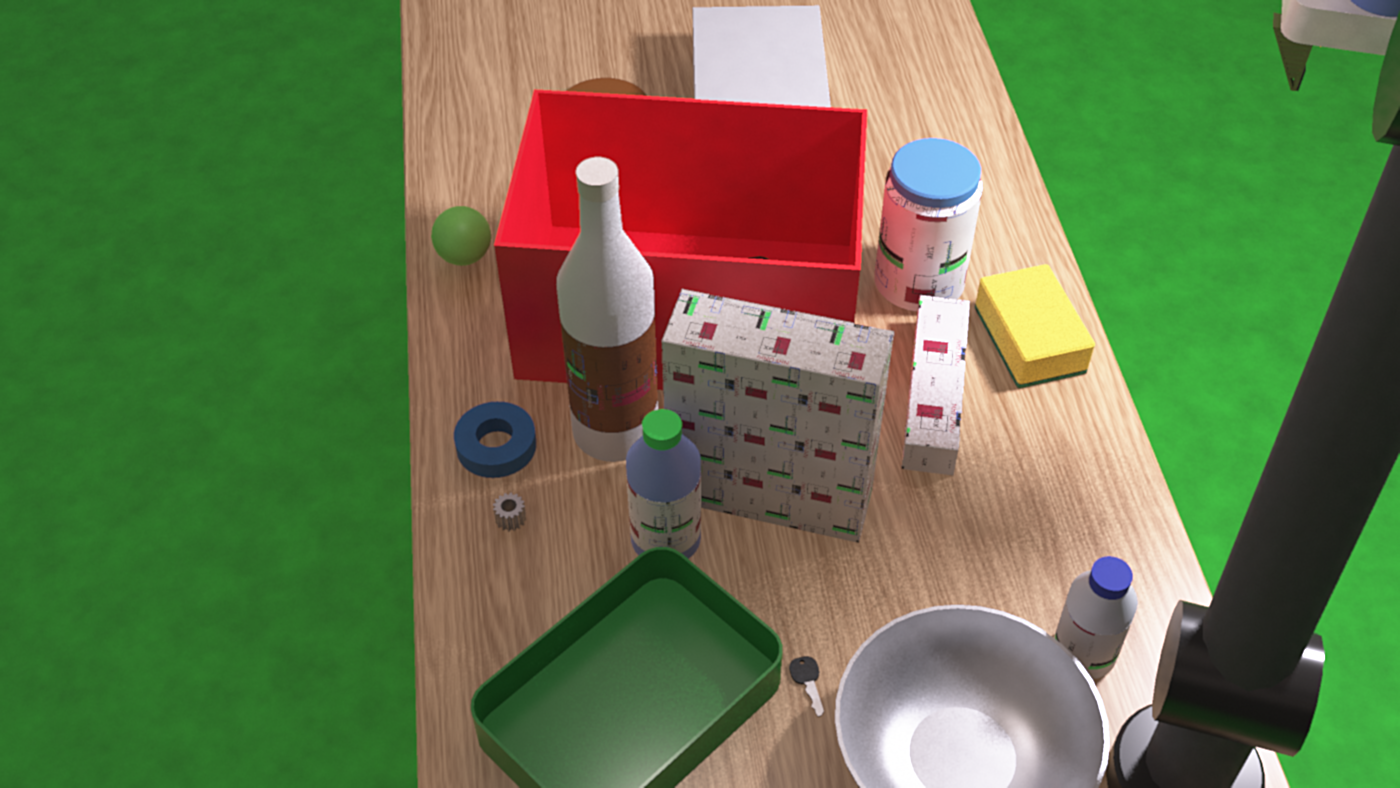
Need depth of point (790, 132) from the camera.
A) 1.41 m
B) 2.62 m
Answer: A) 1.41 m
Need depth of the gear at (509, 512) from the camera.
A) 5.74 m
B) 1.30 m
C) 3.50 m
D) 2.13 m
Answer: B) 1.30 m
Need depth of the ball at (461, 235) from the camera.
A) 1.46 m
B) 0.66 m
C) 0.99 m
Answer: A) 1.46 m
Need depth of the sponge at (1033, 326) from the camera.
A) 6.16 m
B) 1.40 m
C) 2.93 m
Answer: B) 1.40 m
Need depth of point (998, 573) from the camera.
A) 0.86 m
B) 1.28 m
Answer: B) 1.28 m
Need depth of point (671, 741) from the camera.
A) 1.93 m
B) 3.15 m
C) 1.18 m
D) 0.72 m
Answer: C) 1.18 m
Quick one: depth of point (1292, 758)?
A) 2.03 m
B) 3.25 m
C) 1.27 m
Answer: A) 2.03 m
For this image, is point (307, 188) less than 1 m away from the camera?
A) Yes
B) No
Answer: B) No
